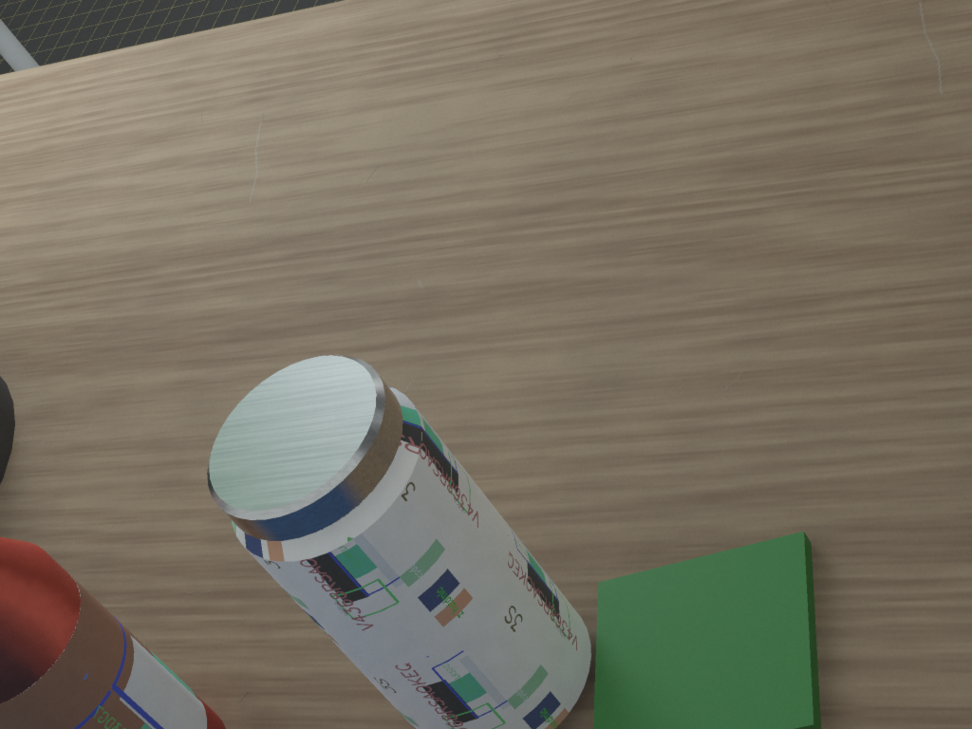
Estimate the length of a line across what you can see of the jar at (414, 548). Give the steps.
True size ≈ 6.7 cm
Endpoints: (324, 633), (479, 488)
Apparent size = √((479 - 324)² + (633 - 488)²) = 212 px
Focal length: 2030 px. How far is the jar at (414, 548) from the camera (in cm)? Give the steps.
Distance from the camera = focal length × true size / apparent size = 2030 × 6.7 / 212 = 64.2 cm
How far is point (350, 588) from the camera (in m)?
0.62
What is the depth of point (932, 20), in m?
0.84
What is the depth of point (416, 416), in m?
0.63
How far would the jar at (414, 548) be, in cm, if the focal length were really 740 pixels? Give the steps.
Distance from the camera = focal length × true size / apparent size = 740 × 6.7 / 212 = 23.4 cm
